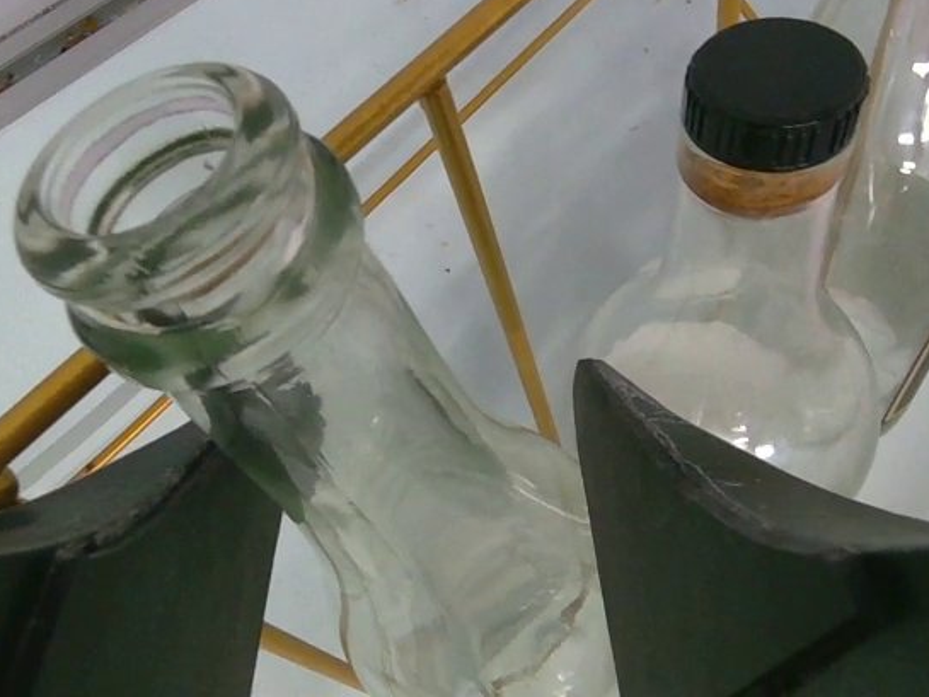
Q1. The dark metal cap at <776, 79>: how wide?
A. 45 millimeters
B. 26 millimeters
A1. B.

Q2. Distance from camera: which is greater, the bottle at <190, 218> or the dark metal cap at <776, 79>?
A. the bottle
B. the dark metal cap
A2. B.

